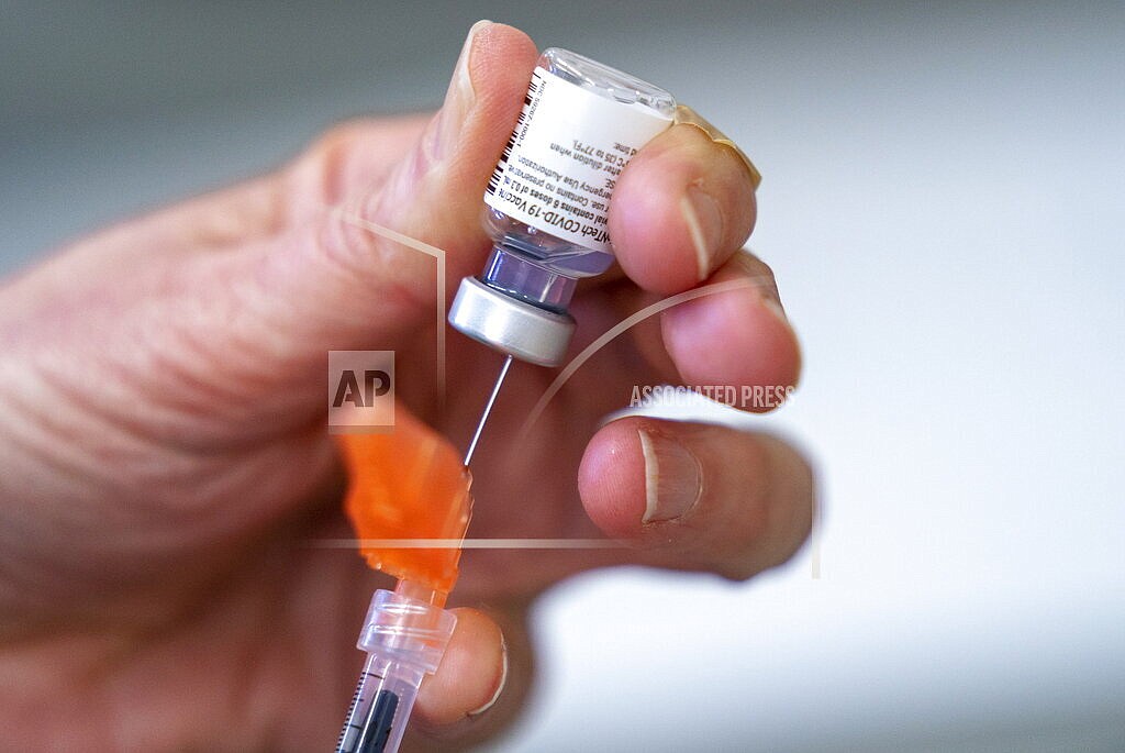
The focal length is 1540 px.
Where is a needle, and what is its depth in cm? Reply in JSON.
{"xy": [487, 410], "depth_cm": 19.9}
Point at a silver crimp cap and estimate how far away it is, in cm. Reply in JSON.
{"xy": [511, 324], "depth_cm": 16.9}
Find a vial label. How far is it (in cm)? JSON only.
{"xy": [568, 157], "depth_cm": 16.1}
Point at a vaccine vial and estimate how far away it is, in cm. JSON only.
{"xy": [555, 202], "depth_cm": 16.2}
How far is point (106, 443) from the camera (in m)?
0.22
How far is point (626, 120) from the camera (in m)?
0.16
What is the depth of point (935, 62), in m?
0.26
